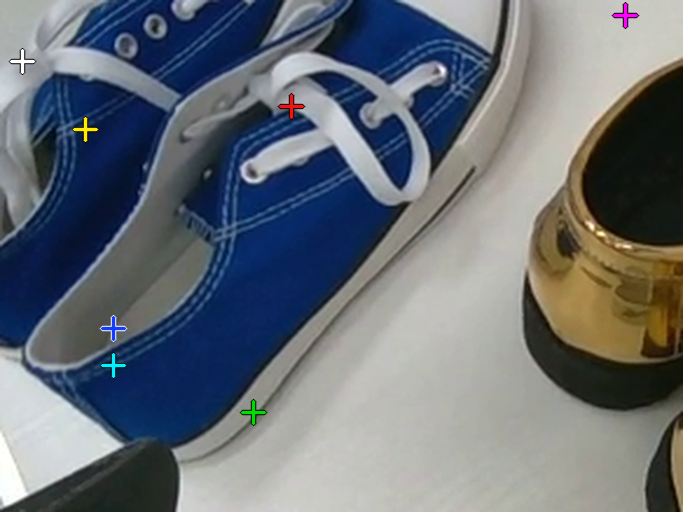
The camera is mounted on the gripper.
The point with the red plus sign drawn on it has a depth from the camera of 0.336 m.
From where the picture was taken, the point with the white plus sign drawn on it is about 0.347 m away.
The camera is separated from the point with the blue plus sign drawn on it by 0.325 m.
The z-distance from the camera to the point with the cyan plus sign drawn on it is 0.306 m.
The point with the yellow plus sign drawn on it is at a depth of 0.352 m.
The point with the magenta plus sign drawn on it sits 0.398 m from the camera.
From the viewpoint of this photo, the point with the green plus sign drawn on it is 0.349 m away.
